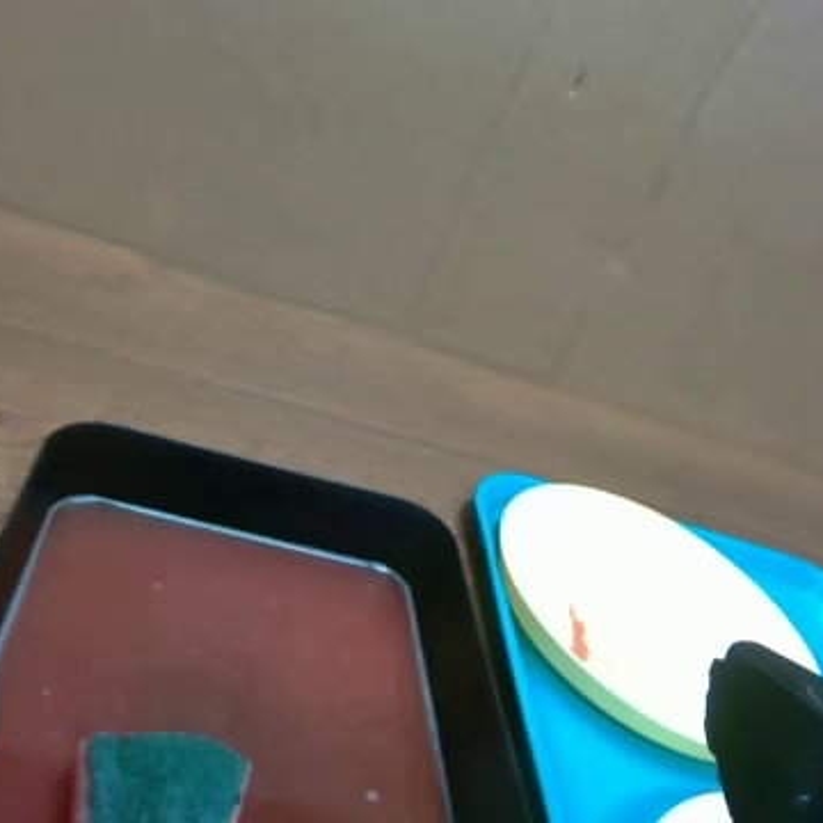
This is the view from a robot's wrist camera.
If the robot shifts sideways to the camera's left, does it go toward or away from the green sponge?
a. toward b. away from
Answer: a
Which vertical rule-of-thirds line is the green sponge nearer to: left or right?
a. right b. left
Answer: b
